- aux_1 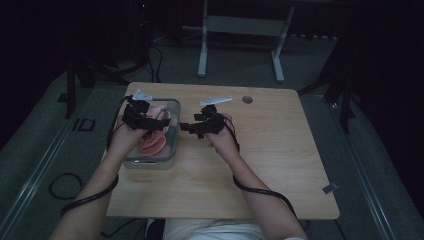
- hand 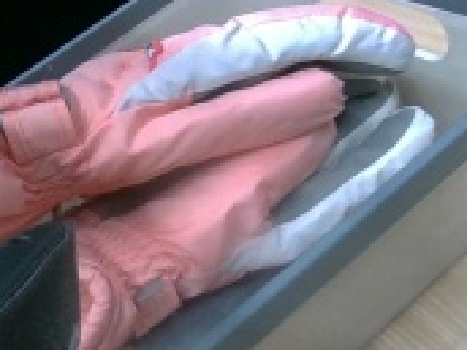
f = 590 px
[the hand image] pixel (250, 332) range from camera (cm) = 16
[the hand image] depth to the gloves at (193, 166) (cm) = 23
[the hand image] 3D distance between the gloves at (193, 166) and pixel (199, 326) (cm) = 8
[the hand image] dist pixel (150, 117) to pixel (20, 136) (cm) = 4
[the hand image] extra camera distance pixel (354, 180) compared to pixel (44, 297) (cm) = 16
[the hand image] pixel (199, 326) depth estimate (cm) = 26
